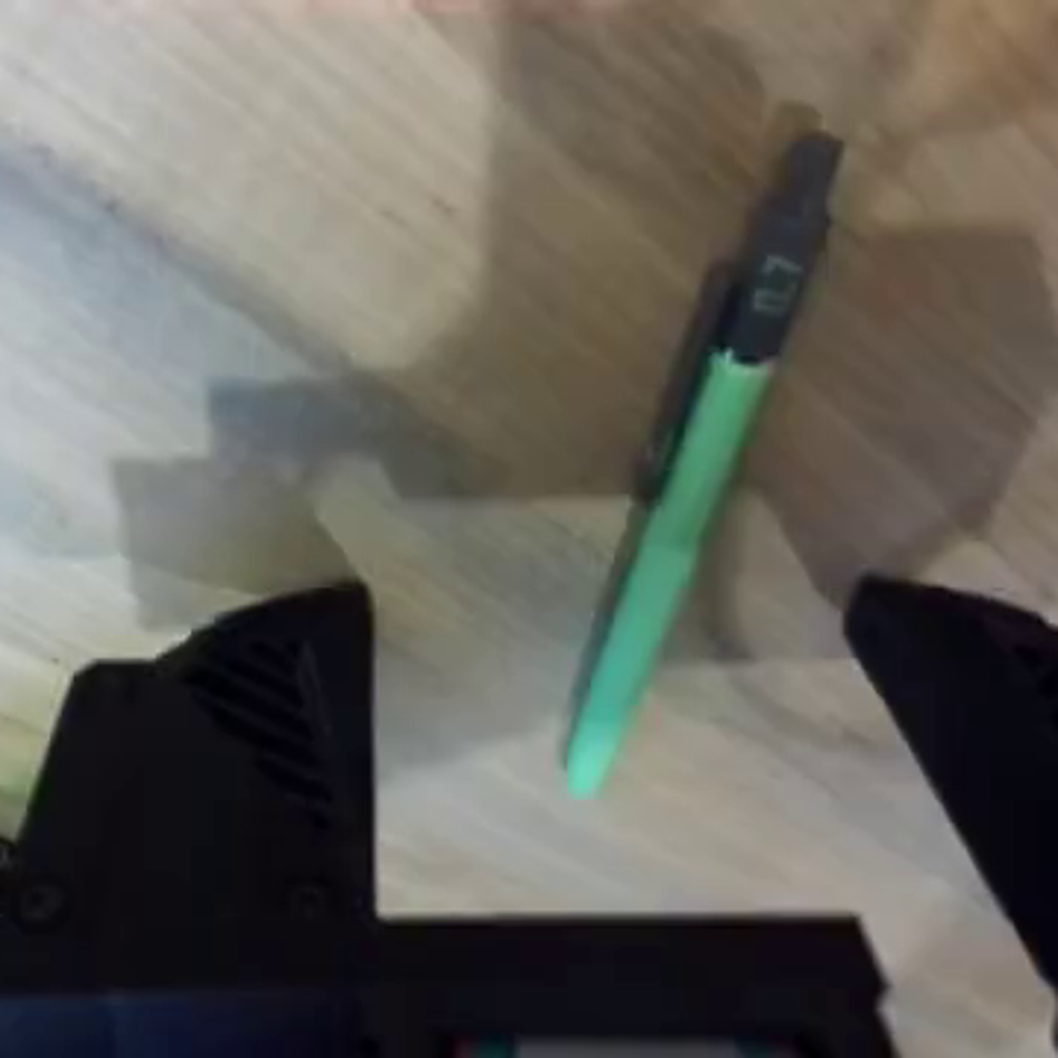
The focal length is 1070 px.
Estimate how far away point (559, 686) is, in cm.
22.6
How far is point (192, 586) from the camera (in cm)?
20.5
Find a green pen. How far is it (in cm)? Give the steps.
Position in the image: (689, 504)
Edges: (649, 444), (732, 476)
Apparent size = √((732 - 649)² + (476 - 444)²) = 89 px
Real size ≈ 1.5 cm
Distance from the camera = focal length · real size / apparent size = 1070 · 1.5 / 89 = 18.0 cm
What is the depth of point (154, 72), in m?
0.146
